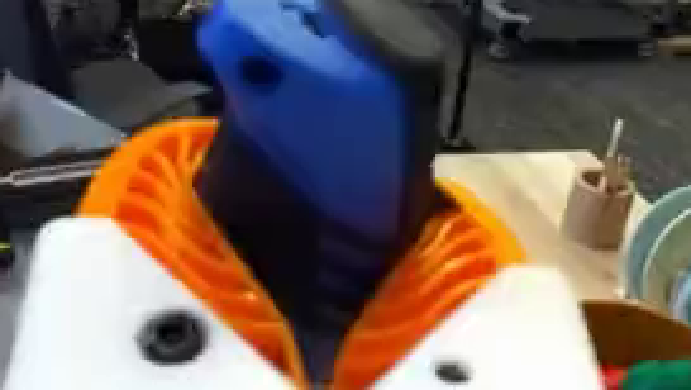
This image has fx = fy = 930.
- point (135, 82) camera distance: 192.6 cm.
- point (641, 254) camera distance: 76.8 cm.
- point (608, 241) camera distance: 91.1 cm.
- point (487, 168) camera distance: 102.8 cm.
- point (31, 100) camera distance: 109.7 cm.
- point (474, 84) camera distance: 382.6 cm.
